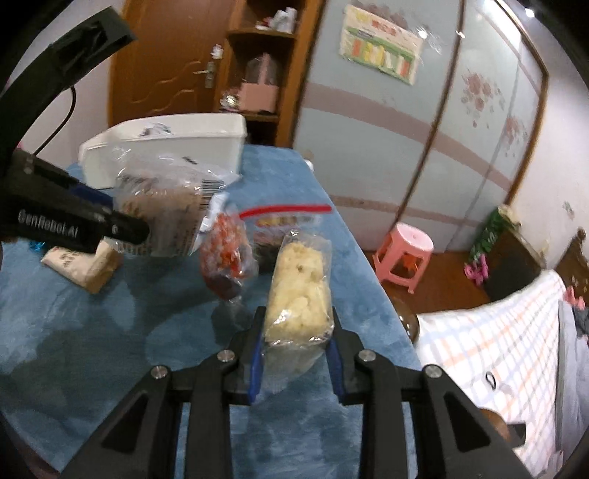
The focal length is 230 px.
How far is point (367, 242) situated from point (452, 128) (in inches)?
36.17

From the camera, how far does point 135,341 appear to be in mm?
130

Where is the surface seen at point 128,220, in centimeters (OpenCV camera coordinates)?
(-10.7, -2.1, 11.5)

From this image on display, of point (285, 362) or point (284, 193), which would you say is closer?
point (285, 362)

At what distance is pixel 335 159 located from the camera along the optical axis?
98.0 cm

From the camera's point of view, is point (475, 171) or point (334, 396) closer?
point (334, 396)

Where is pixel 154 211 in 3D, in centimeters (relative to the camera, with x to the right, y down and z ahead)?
(-9.5, -2.8, 12.9)

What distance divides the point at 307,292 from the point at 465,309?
64.47 inches

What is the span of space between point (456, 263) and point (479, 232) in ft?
1.44

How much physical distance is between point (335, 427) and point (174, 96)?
170.3cm

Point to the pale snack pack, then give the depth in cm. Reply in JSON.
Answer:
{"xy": [299, 290], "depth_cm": 10.5}

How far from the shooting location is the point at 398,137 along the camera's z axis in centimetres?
93.5

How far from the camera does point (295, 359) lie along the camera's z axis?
0.10 meters

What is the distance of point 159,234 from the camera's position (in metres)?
0.14

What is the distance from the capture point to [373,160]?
1.01 m

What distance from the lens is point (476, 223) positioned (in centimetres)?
149.6

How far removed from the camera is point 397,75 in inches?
27.73

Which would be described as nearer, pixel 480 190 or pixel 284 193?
pixel 284 193
